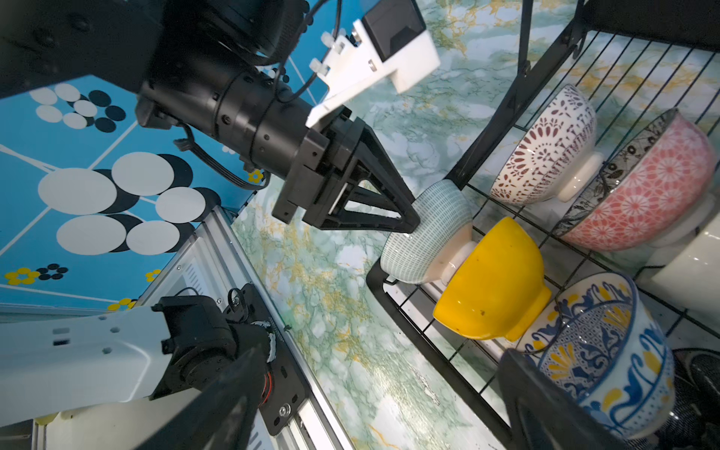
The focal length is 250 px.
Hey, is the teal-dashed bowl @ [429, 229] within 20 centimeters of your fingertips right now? yes
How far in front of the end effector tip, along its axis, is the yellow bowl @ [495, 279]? about 8.9 centimeters
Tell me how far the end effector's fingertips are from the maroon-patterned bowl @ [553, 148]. about 20.7 centimeters
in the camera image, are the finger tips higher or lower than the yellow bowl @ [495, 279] lower
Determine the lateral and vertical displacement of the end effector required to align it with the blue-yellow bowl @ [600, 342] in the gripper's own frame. 18.1 centimeters right and 8.6 centimeters down
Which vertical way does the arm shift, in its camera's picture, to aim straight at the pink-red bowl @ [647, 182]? up
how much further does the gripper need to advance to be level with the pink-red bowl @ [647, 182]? about 9.8 centimeters
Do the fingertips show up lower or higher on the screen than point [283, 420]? higher
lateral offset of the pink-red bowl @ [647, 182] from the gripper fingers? 17.9 centimeters right
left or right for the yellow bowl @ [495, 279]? right
